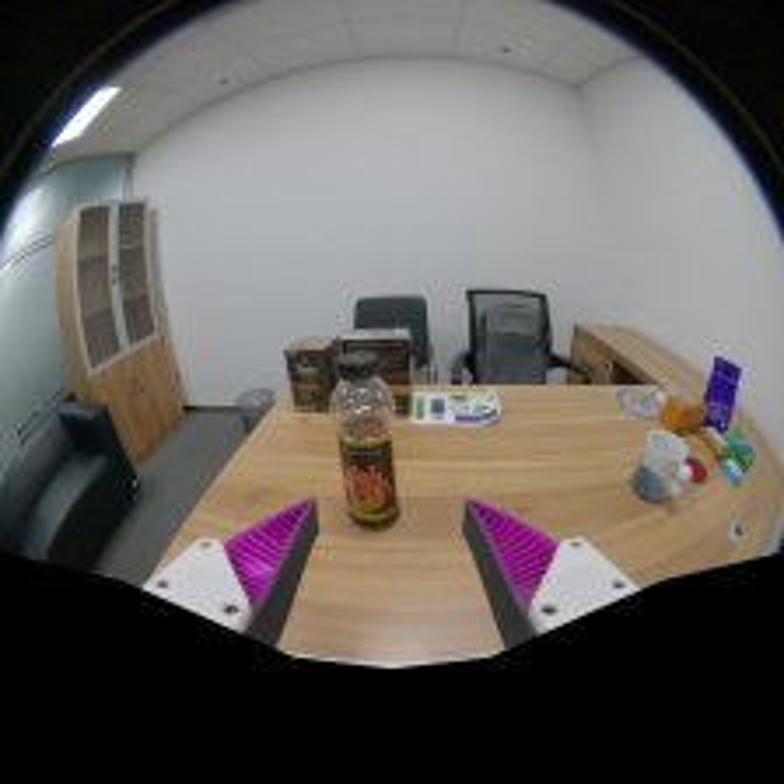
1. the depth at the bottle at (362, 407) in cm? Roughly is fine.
That's 31cm.
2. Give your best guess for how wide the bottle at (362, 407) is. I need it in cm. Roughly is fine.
I'd put it at 5cm.
